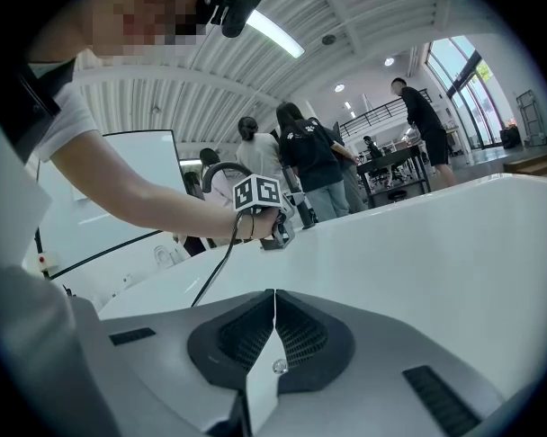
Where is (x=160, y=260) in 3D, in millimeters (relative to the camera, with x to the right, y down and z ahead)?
(-3101, 1113, 2992)

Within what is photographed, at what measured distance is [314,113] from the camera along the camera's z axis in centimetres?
234.8

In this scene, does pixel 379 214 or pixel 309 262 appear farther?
pixel 309 262

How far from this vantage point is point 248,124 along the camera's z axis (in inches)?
40.07

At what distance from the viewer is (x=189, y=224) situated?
204 millimetres

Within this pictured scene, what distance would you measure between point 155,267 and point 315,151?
4.344 m

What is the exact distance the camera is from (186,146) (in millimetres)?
2537

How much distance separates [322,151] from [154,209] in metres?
1.075

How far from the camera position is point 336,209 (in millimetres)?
1070

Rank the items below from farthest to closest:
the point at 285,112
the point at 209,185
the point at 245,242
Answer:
the point at 285,112 > the point at 245,242 > the point at 209,185

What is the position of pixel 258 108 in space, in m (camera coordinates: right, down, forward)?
(-0.319, -2.358, 2.458)

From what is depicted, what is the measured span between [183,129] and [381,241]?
130.70 inches

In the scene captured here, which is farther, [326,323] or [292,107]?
[292,107]

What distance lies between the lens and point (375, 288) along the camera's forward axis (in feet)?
0.853

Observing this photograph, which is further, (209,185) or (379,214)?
(209,185)

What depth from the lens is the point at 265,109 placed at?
2.562 meters

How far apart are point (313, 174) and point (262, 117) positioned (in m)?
2.772

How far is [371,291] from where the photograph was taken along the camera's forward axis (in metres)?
0.266

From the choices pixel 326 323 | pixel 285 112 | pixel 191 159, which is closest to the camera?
pixel 326 323

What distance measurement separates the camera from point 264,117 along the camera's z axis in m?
2.809

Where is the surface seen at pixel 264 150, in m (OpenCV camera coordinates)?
(-0.076, -0.543, 1.023)

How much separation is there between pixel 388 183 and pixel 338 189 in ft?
5.034

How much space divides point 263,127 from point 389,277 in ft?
11.942
